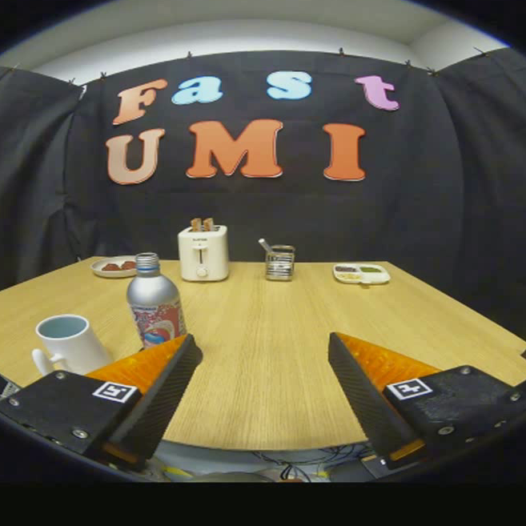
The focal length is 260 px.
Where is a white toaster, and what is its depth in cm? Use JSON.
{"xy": [203, 252], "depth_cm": 74.2}
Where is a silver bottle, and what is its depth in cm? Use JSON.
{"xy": [154, 303], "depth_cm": 28.5}
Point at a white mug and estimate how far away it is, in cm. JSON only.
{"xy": [69, 344], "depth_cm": 21.7}
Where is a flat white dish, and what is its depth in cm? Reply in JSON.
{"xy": [361, 274], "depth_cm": 73.0}
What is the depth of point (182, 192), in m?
0.955
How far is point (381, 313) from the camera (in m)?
0.493
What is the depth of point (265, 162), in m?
0.896
